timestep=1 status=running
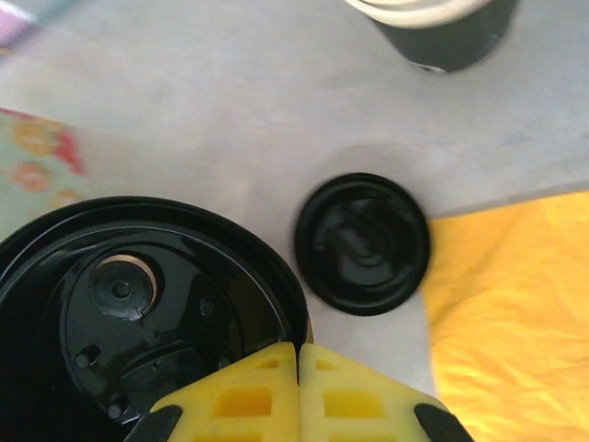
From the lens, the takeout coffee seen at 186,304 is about 10.2 centimeters away.
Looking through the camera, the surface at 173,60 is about 34.2 centimeters away.
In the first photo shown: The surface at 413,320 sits 24.1 centimeters from the camera.
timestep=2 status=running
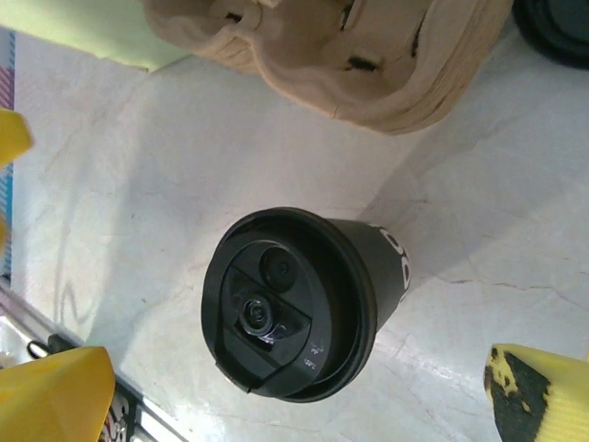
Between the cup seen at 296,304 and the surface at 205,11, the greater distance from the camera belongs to the surface at 205,11.
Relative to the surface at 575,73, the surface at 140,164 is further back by 20.6 centimeters.
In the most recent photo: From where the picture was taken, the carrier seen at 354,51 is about 20.5 centimeters away.
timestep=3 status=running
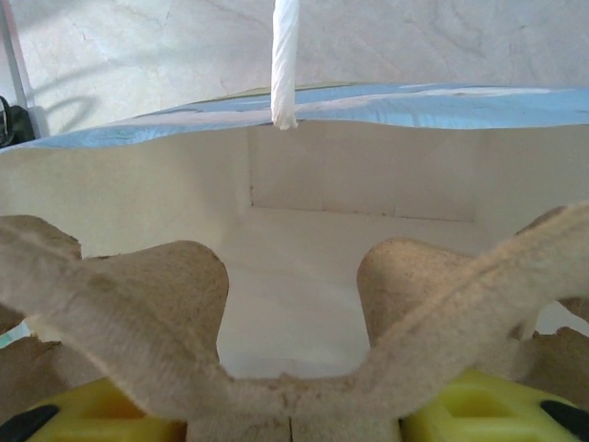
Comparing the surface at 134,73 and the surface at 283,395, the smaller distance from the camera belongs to the surface at 283,395.
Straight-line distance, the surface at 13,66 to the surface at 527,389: 57.7 centimeters.
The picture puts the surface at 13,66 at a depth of 44.5 centimeters.
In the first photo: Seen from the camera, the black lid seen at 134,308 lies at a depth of 10.2 centimeters.
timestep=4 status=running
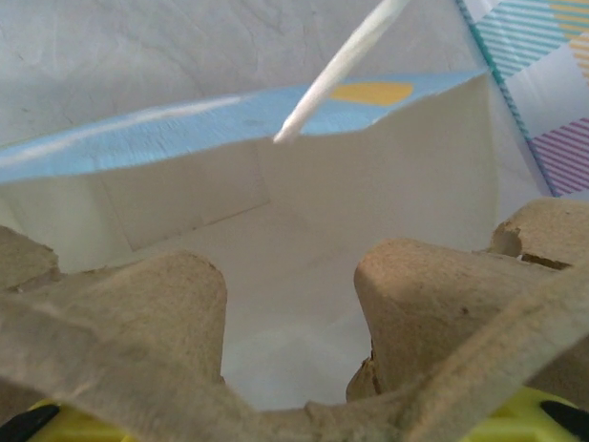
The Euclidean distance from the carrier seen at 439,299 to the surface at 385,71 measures 43.2 centimeters.
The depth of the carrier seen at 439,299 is 7.0 centimeters.
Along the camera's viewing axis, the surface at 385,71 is 44.7 centimeters out.
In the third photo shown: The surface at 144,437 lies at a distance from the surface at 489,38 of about 44.6 centimeters.
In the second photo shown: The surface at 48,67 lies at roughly 49.8 centimeters from the camera.
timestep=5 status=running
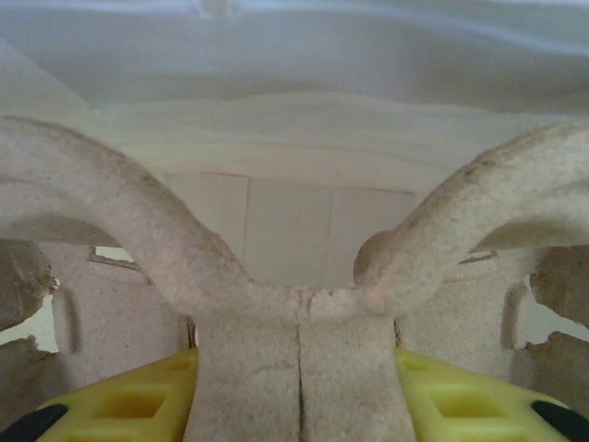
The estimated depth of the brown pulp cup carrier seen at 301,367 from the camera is 6.3 centimeters.
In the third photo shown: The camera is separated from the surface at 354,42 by 39.6 centimeters.
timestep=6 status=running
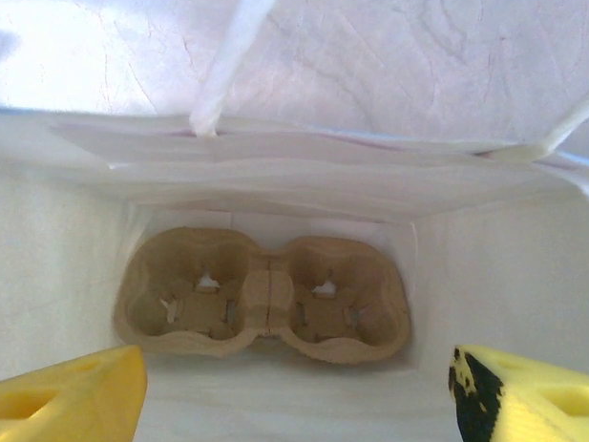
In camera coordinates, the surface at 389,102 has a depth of 35.8 centimeters.
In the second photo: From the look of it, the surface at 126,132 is 40.9 centimeters from the camera.
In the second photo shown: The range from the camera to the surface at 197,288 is 36.1 centimeters.
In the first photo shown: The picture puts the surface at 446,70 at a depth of 21.6 centimeters.
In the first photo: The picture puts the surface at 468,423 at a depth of 22.2 centimeters.
